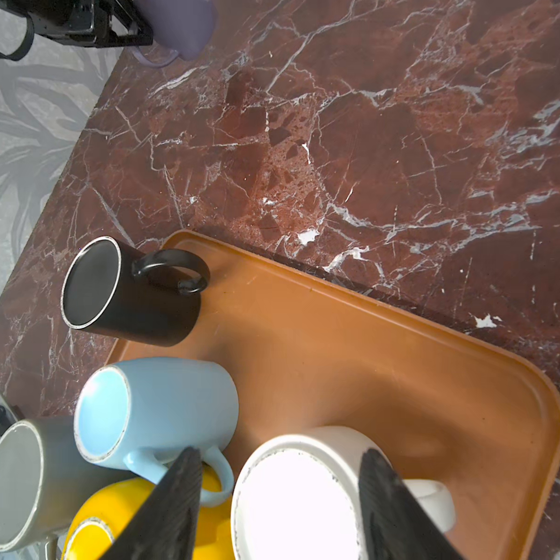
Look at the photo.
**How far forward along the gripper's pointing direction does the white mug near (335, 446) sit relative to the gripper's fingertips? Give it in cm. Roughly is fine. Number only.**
5

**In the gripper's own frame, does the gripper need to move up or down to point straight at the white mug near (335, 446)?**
down

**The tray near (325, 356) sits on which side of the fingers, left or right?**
right

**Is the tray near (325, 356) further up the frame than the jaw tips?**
yes

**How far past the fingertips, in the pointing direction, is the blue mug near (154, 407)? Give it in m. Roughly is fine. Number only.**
0.10

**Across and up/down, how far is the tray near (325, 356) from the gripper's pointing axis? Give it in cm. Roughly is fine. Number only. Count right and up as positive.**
4, -8

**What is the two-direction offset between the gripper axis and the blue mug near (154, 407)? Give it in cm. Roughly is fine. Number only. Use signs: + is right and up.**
-8, -8

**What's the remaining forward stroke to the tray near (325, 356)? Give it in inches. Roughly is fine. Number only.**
6

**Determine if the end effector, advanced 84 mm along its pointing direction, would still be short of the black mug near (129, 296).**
yes

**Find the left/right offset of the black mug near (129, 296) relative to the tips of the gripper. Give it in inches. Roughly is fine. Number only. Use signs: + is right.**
-5

